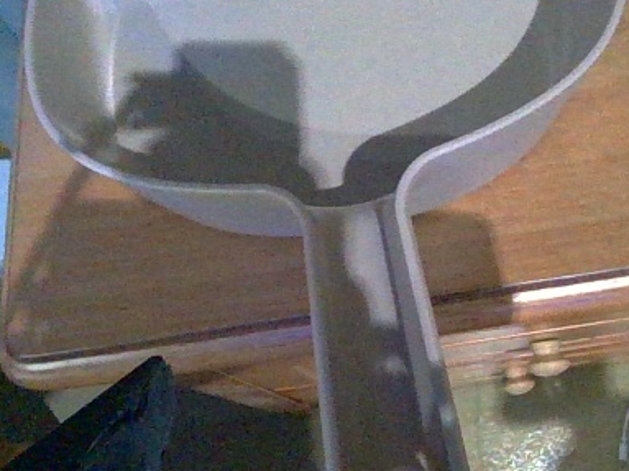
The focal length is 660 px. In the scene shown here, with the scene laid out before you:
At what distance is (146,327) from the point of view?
25.5 centimetres

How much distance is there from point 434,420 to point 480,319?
9.7cm

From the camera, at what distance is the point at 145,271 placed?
26.3 centimetres

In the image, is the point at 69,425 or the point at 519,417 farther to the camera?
the point at 519,417

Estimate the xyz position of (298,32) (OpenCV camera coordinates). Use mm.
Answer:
(-7, -88, 288)

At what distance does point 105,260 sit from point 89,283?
0.011 metres

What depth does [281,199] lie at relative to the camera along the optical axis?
191 mm

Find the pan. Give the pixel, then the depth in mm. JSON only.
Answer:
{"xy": [344, 27], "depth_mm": 285}

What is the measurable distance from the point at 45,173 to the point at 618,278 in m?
0.234

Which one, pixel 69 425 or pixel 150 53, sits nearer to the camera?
pixel 69 425

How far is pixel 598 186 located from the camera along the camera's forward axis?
0.242 metres

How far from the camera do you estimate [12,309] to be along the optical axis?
0.880 ft

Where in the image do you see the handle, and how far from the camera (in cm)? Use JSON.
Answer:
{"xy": [376, 386], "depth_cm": 16.4}

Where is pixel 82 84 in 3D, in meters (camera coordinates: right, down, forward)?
(-0.093, -0.061, 0.275)

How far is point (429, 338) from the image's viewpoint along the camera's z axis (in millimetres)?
156

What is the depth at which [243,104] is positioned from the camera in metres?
0.282

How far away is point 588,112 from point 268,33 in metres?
0.140

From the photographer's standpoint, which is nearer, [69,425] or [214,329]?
[69,425]

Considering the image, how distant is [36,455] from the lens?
0.258ft
